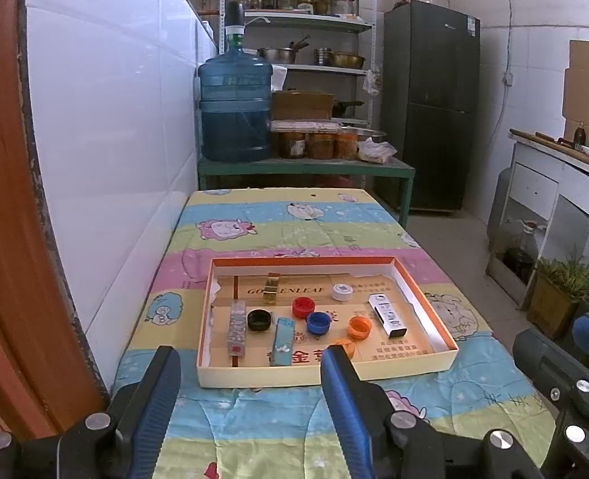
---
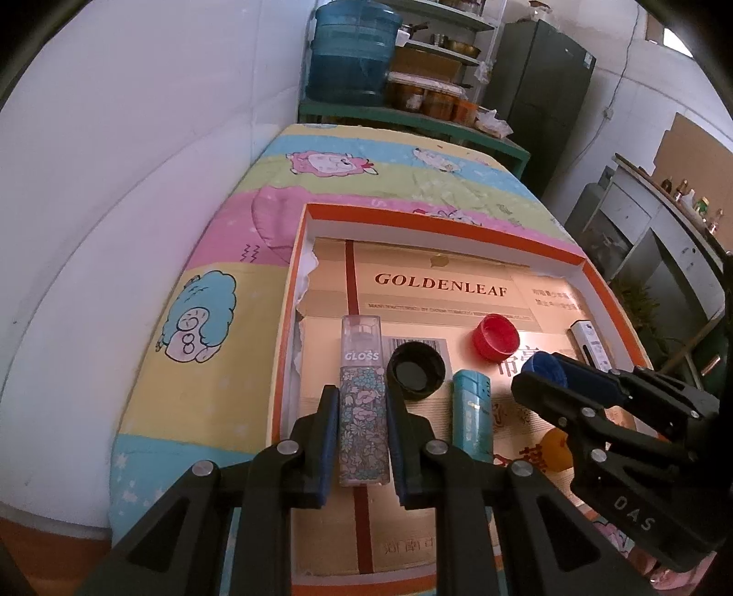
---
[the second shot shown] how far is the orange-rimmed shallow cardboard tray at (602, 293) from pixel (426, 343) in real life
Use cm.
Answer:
22
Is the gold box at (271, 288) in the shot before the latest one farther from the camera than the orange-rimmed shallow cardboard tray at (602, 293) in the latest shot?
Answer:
Yep.
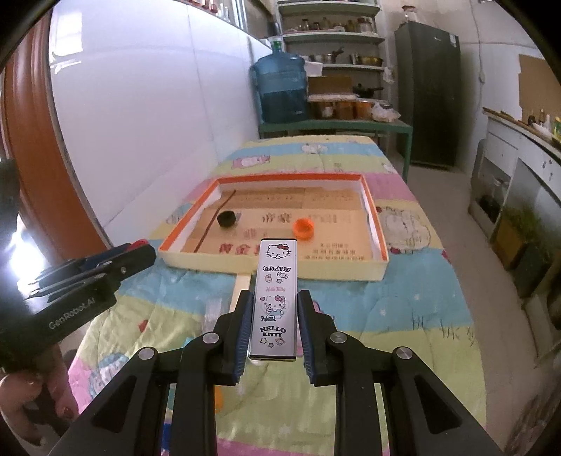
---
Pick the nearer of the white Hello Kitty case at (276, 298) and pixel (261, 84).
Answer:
white Hello Kitty case at (276, 298)
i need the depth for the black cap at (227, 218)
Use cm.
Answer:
34
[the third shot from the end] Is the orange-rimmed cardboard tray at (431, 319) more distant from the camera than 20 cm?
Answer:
Yep.
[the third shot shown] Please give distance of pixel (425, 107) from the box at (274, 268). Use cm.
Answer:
216
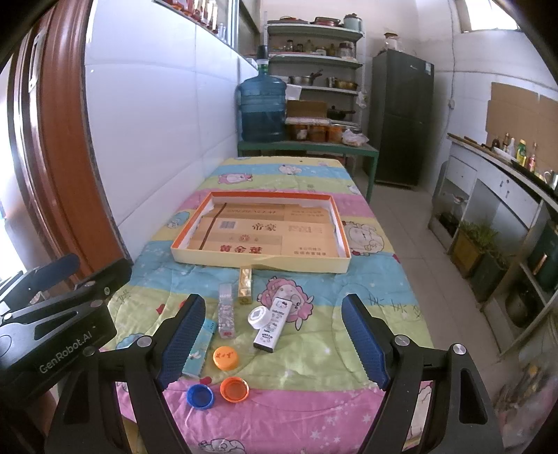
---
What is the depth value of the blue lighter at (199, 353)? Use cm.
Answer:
22
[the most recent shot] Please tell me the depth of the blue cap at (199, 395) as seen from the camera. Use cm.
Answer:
18
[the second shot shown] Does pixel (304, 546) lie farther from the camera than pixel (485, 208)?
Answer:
Nope.
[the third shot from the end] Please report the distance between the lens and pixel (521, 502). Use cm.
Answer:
5
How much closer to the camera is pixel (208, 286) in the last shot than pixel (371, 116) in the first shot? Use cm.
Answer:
188
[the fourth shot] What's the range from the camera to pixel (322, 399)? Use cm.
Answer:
18
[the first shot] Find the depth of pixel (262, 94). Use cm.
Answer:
115
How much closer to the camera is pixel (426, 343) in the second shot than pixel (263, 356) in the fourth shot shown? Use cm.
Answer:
7
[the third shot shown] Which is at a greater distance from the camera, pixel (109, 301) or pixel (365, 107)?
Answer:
pixel (365, 107)
